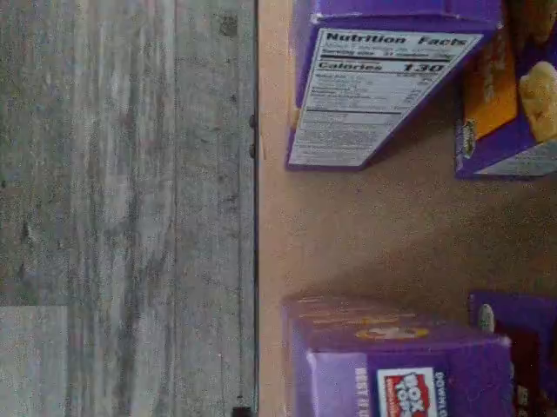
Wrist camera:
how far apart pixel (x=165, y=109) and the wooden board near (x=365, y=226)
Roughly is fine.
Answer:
0.18 m
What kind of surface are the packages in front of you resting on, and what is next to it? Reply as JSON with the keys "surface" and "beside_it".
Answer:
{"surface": "plain tan surface", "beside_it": "grey wood-grain surface"}
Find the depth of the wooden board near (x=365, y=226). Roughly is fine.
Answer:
0.32 m
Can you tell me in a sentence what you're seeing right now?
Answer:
I see several purple food boxes, one showing a Nutrition Facts panel, on a plain tan surface beside a grey wood-grain floor or panel.
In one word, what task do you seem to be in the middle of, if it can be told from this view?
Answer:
Unclear
